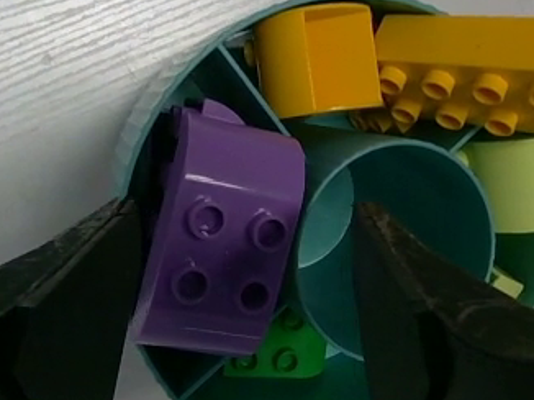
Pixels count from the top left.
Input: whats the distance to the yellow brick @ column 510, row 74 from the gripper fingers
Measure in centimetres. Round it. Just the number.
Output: 9
